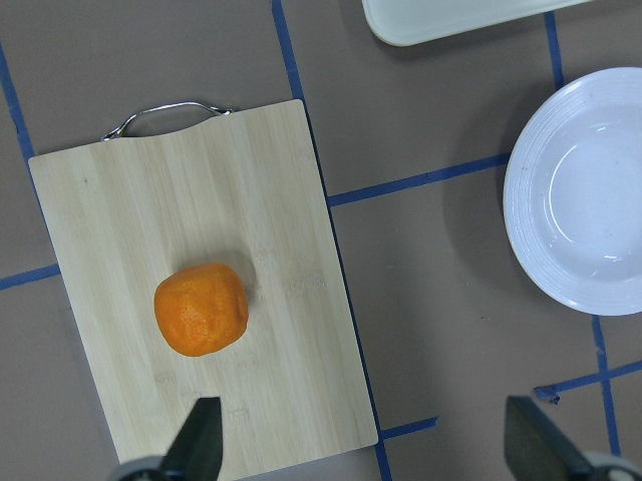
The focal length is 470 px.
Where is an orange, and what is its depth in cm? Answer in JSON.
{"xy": [199, 301], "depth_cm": 35.6}
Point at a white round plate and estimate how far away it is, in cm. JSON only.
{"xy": [574, 174], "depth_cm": 43.6}
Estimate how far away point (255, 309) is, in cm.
42.8
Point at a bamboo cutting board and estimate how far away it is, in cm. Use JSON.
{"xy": [224, 189], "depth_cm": 41.4}
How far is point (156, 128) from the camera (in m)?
0.41
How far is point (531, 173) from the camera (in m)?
0.41
